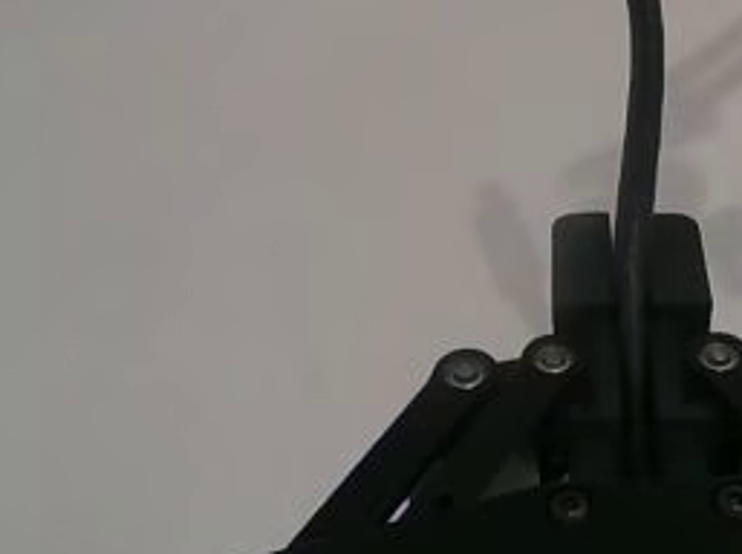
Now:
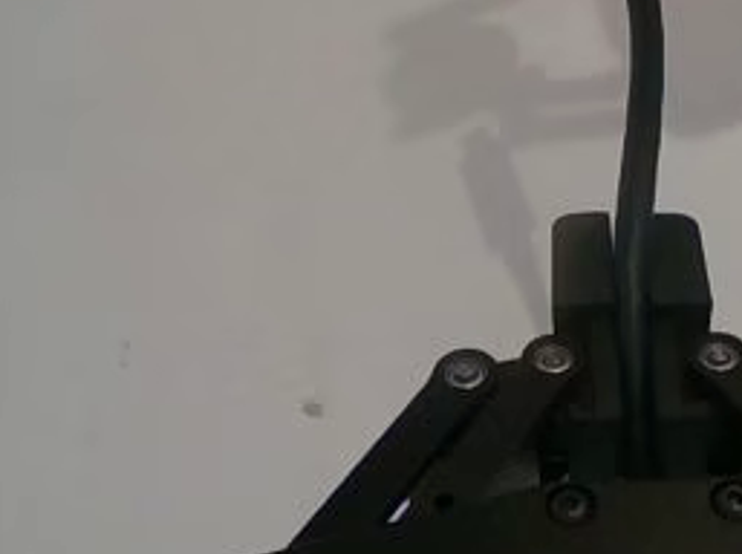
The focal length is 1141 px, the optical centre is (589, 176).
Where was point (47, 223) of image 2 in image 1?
[229, 265]
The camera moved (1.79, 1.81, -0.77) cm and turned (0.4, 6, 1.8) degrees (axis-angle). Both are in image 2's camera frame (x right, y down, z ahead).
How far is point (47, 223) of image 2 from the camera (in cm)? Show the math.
Same point in image 1: (229, 265)
Lens distortion: small
Corrected for the turn = (229, 265) rotated by (-0.4, -6, -1.8) degrees = (96, 290)
Parallax in y = 290 - 223 = 67 px
Pixels from centre = 290 - 176 = 114 px
Depth = (focal length * move down - pixels from centre * move ahead) / parallax = (1141 * 1.81 - 114 * (-0.77)) / 67 = (2065.21 - (-87.78)) / 67 = 2152.99 / 67 = 32.1 cm
